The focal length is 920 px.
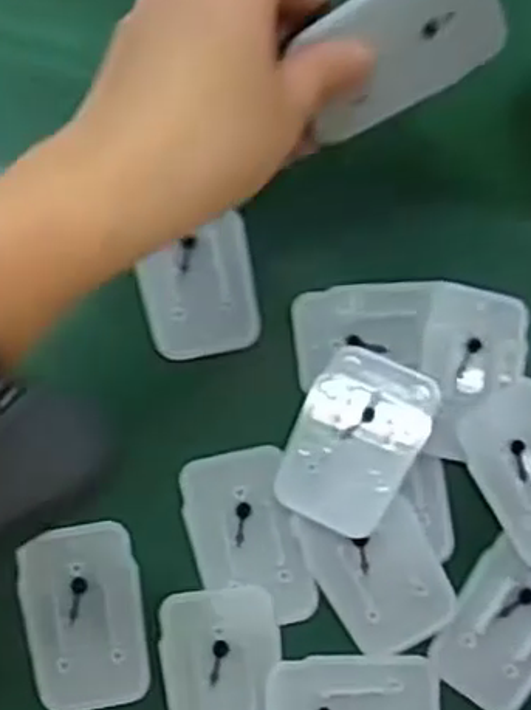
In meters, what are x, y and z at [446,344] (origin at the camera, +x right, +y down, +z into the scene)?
(0.072, -0.003, 0.388)

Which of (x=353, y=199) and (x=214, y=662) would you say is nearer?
(x=214, y=662)

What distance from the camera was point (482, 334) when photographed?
395mm

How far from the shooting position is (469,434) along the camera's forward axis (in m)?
0.379

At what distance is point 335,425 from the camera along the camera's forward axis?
1.221 feet

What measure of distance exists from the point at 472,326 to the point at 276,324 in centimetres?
8.0

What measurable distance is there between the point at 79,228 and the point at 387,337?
0.592ft

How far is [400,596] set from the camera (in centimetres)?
36.8

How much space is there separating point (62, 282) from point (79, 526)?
0.147 m

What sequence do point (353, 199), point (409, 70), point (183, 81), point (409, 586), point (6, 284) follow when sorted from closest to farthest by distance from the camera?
point (6, 284) < point (183, 81) < point (409, 70) < point (409, 586) < point (353, 199)

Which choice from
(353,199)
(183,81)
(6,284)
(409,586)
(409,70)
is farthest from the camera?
(353,199)

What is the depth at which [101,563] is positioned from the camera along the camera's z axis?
353 millimetres

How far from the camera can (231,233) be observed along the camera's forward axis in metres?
0.382

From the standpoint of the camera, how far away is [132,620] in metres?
0.351

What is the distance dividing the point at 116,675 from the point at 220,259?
0.170 metres

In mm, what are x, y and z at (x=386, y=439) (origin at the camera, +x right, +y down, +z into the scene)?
(46, 33, 369)

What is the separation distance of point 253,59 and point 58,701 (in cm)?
23.9

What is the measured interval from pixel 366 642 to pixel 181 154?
213 mm

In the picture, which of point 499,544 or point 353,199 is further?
point 353,199

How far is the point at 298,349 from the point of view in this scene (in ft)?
1.253

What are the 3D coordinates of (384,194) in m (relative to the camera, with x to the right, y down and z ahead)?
(0.054, -0.074, 0.450)

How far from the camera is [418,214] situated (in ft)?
1.470

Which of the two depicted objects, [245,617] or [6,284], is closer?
[6,284]
